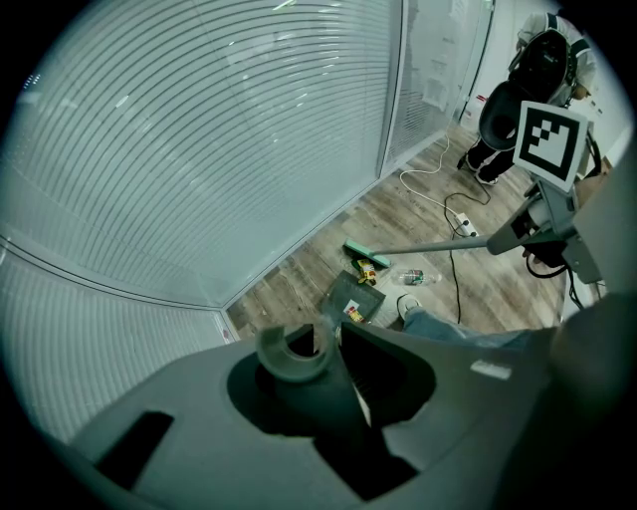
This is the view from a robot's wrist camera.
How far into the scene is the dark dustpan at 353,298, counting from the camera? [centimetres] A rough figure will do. I'd say 68 centimetres.
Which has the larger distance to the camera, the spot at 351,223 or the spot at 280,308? The spot at 351,223 is further away.
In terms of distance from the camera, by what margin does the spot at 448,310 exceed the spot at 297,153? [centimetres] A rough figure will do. 15 centimetres, approximately.
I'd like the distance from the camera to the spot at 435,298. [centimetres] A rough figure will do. The camera is 62 centimetres from the spot at 435,298.
